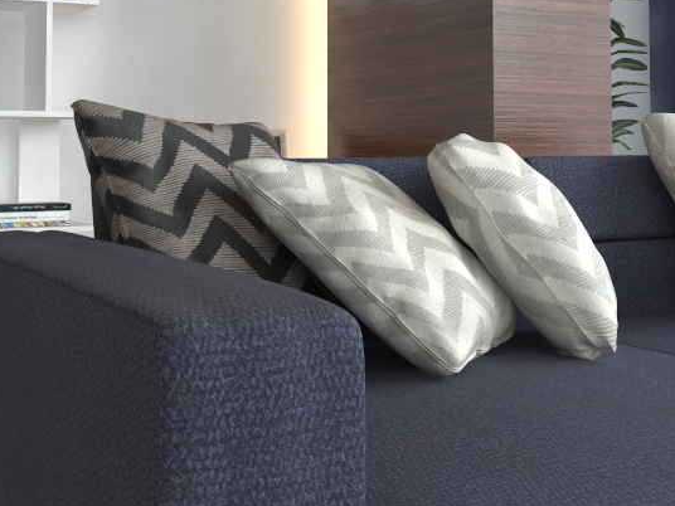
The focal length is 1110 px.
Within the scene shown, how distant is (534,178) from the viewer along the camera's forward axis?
1.71 metres

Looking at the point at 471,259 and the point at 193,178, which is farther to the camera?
the point at 471,259

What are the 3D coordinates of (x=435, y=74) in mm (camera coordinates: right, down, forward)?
(307, -558, 3463)

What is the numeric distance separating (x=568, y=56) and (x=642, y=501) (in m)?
2.46

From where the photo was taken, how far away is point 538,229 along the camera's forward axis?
64.9 inches

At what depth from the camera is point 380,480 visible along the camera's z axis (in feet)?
3.61

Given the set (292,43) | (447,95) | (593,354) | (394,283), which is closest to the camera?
(394,283)

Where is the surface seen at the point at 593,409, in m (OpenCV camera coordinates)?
(0.29, 0.18, 1.31)

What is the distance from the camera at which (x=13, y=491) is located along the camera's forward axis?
1.29m

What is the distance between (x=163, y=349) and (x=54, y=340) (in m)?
0.31

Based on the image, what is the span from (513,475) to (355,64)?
9.67 feet

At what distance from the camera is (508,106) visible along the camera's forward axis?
323cm

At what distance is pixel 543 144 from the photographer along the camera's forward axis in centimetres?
330

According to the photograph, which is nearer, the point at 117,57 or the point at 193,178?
the point at 193,178

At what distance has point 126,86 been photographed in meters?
3.87

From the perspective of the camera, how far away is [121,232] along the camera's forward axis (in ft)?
4.88

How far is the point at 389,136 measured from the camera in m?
3.73

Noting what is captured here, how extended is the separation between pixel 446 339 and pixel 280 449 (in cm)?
60

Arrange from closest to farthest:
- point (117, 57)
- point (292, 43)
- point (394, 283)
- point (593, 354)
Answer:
point (394, 283) → point (593, 354) → point (117, 57) → point (292, 43)

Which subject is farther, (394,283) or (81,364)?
(394,283)

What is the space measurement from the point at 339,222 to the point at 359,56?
2.46 meters

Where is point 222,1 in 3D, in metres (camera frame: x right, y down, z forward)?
(-0.42, -0.92, 4.01)

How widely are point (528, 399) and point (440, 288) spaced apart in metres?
0.24
